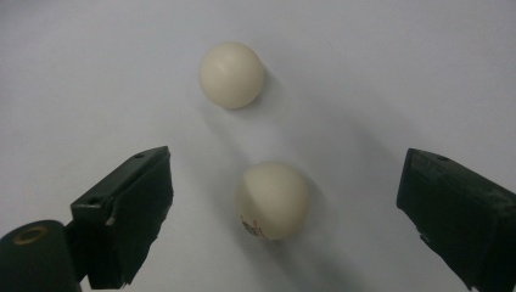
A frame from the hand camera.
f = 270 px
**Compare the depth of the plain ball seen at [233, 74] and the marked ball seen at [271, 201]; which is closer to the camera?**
the marked ball

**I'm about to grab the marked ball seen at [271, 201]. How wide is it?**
1.4 inches

